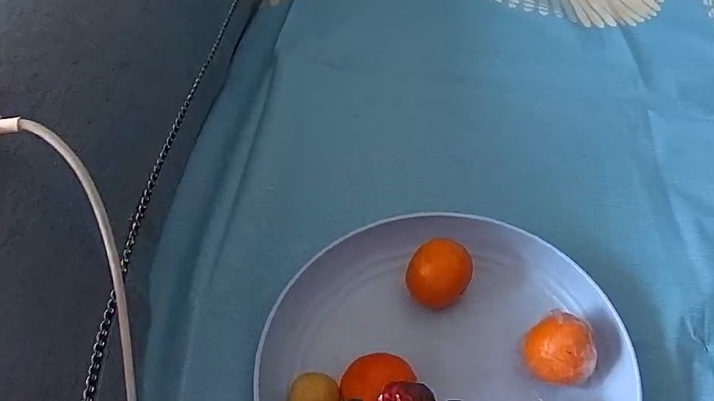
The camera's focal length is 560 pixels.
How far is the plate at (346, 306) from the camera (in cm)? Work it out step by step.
Real size ≈ 19.7 cm
Edges: (267, 318), (632, 347)
Size in pixels = √((632 - 267)² + (347 - 318)²) = 366 px
Distance from the camera = focal length · real size / size in pixels = 560 · 19.7 / 366 = 30.1 cm
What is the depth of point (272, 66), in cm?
40.9
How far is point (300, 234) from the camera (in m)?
0.329
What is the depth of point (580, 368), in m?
0.281
